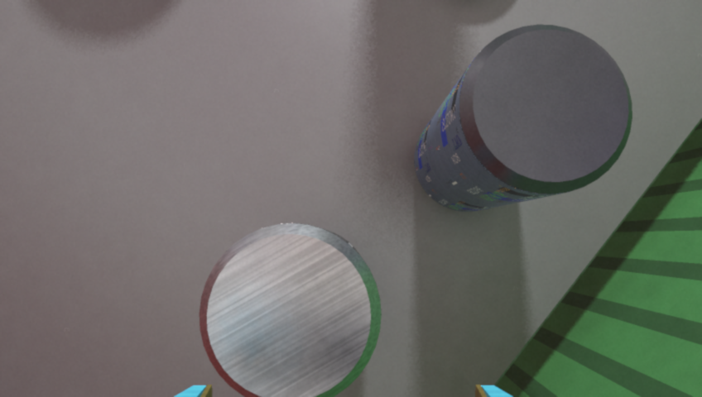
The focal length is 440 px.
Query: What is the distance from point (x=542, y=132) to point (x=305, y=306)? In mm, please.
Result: 107
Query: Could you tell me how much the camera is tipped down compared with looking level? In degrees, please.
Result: 85
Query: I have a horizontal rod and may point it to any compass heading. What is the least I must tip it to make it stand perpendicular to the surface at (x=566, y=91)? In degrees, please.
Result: 90
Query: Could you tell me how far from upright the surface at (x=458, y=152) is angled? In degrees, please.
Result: 0
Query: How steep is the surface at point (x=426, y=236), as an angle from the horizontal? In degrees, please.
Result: 0
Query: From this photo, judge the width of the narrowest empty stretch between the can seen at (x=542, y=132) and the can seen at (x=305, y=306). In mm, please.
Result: 57
